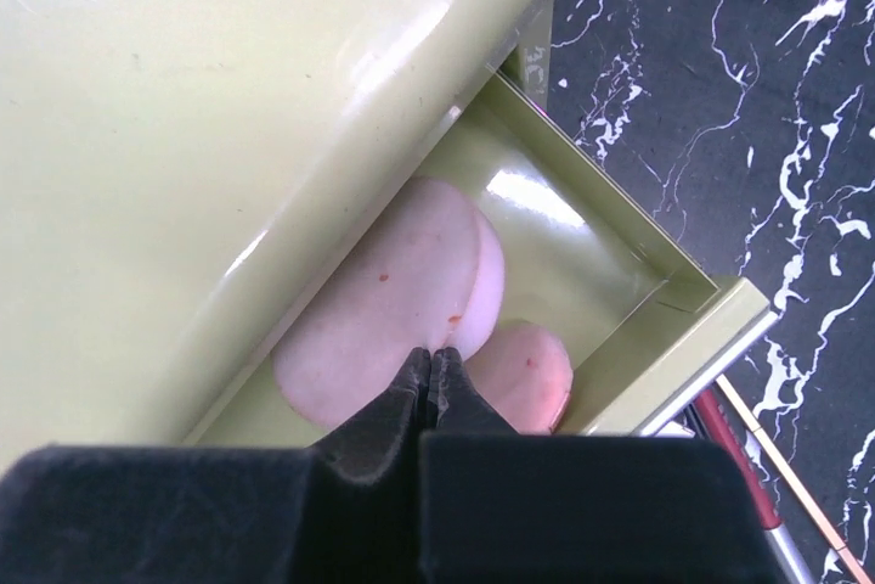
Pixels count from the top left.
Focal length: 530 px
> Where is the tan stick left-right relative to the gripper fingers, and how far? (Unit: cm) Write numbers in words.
Right by twenty centimetres
